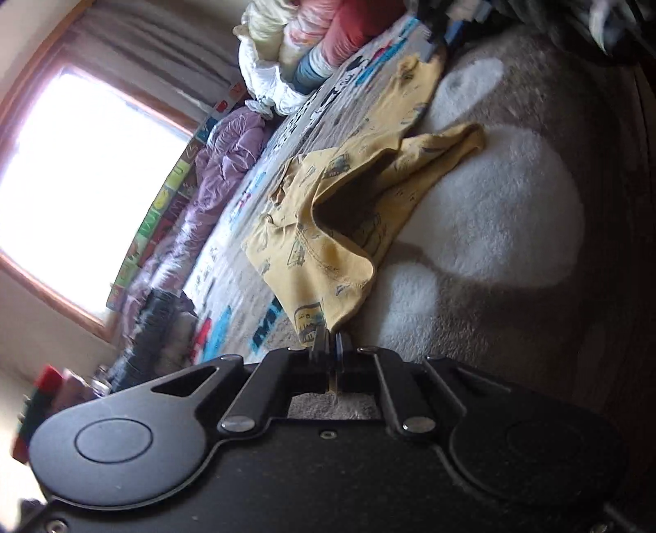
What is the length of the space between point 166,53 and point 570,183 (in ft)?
7.24

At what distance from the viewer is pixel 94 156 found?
1467mm

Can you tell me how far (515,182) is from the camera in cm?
11.6

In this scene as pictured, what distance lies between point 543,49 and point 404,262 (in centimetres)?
17.8

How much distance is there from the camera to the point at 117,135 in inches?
59.86

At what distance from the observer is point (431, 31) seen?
0.19 metres

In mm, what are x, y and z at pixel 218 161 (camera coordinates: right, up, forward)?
(-624, 569, 1562)

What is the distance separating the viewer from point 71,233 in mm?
1472

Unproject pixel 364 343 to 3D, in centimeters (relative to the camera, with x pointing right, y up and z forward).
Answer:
(1.7, -3.8, 14.5)

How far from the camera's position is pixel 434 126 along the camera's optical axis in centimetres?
18.6

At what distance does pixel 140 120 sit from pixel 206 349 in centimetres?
193.2

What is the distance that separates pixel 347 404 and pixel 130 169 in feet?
6.79

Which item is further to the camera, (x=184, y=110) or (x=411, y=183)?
(x=184, y=110)

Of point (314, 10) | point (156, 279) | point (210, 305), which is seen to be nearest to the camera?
point (210, 305)

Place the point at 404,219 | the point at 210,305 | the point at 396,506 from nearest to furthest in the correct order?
the point at 396,506 < the point at 404,219 < the point at 210,305

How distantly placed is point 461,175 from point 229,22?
2.24 meters

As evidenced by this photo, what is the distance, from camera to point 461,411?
0.206 feet

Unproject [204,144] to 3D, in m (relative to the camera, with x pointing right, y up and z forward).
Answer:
(-0.774, 0.739, 1.677)

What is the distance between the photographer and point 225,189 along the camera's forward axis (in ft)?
4.78

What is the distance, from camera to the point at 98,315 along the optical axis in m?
1.60

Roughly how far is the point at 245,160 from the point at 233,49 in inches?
37.65

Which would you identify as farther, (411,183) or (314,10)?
(314,10)

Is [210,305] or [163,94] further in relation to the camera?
[163,94]
